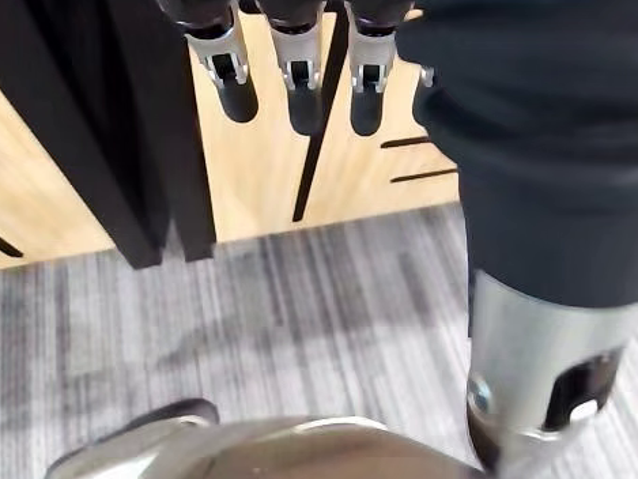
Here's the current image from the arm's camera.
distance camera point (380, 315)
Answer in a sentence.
The camera sees point (380, 315) at a depth of 68.0 cm.

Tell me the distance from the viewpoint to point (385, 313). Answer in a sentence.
Point (385, 313) lies at roughly 68.2 cm from the camera.

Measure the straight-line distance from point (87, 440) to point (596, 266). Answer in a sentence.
Between point (87, 440) and point (596, 266), the distance is 70.1 cm.

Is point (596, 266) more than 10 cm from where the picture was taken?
No.

